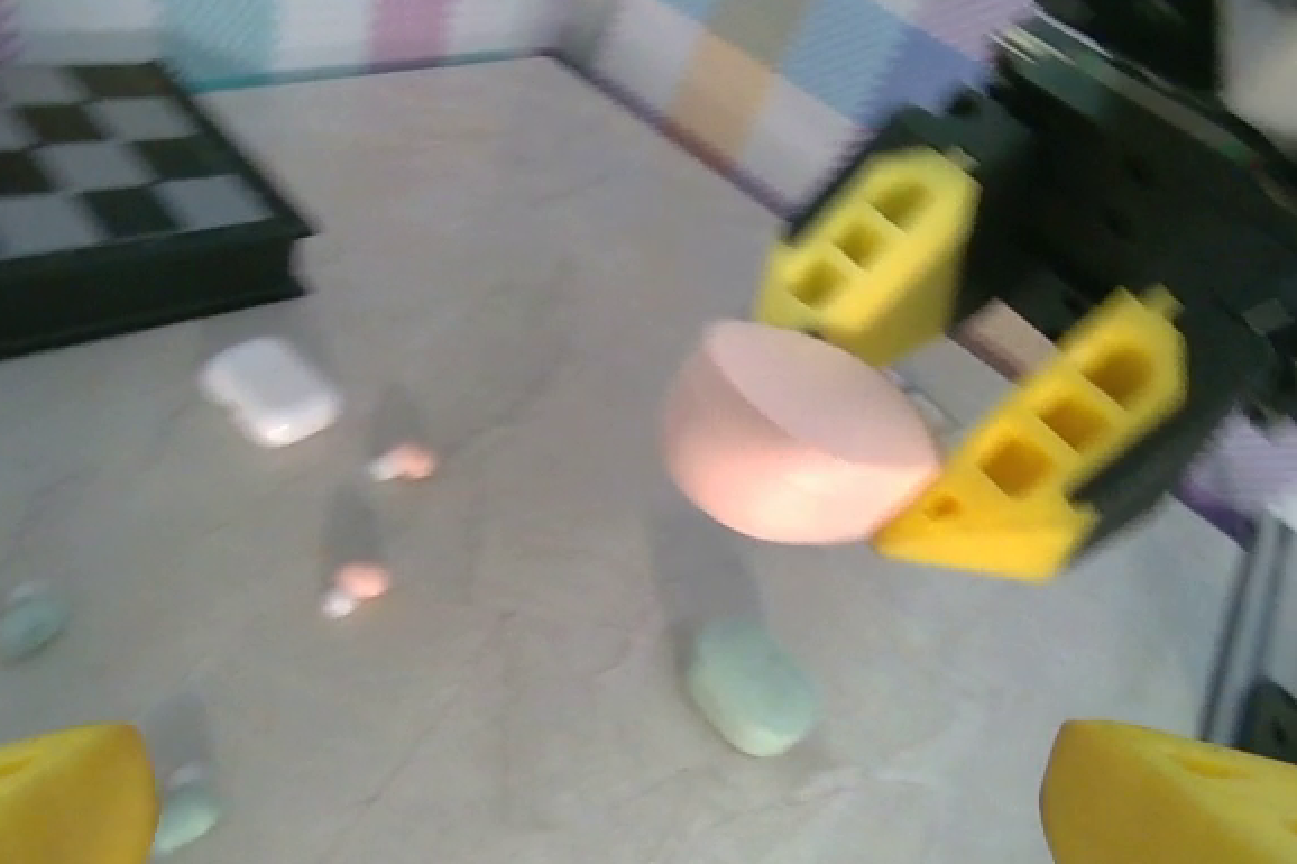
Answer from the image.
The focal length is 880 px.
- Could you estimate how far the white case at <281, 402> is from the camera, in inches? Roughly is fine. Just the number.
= 15
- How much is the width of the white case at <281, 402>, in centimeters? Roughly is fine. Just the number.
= 6
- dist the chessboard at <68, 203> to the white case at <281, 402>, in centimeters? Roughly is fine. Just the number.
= 14
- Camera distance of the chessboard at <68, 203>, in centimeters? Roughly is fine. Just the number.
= 41
